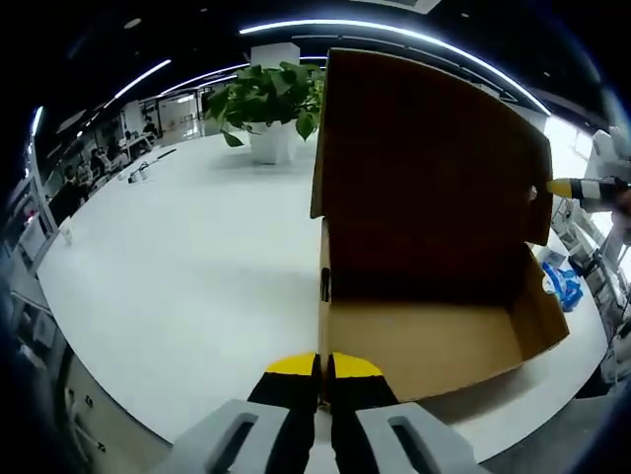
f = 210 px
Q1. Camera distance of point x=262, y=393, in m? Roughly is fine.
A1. 0.07 metres

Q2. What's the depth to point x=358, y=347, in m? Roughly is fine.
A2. 0.18 metres

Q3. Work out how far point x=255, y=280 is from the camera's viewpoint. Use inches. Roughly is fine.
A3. 10 inches

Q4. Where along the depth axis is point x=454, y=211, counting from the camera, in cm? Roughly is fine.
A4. 17 centimetres

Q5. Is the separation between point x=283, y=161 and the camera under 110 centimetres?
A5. Yes

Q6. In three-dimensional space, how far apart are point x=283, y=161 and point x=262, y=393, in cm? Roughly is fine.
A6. 57 centimetres

